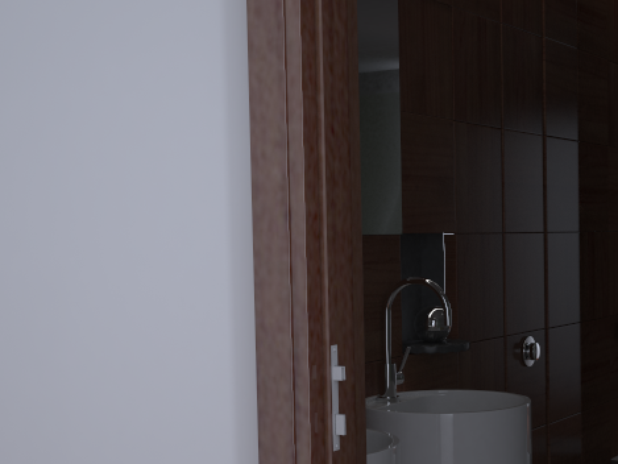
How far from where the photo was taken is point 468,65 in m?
3.38

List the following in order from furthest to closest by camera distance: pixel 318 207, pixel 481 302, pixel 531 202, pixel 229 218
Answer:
1. pixel 531 202
2. pixel 481 302
3. pixel 229 218
4. pixel 318 207

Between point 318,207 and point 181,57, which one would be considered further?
point 181,57

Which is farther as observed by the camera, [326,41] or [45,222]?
[45,222]

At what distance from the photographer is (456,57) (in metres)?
3.32

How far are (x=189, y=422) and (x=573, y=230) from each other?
262 centimetres

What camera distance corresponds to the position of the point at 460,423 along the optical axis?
8.46 ft

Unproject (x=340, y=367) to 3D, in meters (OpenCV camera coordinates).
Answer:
(0.04, 0.17, 1.49)

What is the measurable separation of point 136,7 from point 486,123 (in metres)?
1.94

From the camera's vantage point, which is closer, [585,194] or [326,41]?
[326,41]

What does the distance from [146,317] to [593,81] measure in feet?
8.92

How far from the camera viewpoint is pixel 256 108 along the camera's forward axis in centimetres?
151

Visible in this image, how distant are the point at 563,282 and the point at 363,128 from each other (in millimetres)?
1340

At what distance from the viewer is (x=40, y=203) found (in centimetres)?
181

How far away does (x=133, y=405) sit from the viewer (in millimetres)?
1703

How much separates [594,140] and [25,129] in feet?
8.63

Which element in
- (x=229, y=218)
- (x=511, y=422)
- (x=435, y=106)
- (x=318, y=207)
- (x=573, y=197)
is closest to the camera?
(x=318, y=207)

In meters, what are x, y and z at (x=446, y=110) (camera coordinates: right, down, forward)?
(0.38, -0.34, 3.27)

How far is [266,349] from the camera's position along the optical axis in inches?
59.1

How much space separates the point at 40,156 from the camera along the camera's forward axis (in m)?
1.80

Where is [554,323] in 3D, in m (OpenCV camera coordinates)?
(0.82, 0.31, 3.85)

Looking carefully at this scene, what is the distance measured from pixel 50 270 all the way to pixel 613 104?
2.67m

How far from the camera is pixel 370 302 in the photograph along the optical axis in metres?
2.91
